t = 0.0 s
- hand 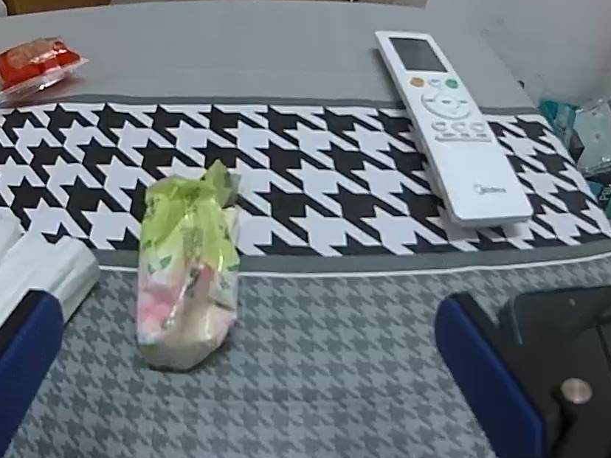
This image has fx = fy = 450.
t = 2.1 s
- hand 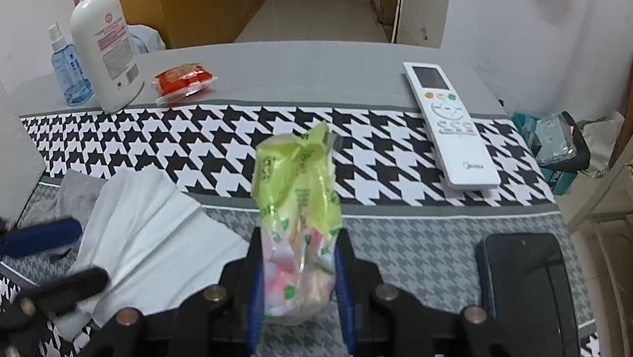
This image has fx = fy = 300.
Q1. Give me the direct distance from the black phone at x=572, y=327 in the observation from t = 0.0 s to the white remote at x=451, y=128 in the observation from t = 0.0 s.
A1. ~0.134 m.

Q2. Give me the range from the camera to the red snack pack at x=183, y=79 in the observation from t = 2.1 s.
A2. ~0.304 m.

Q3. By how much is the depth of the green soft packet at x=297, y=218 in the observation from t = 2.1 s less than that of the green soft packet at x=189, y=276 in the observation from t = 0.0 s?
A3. 0.055 m.

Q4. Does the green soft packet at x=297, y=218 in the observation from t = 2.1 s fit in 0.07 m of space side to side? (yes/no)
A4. Yes.

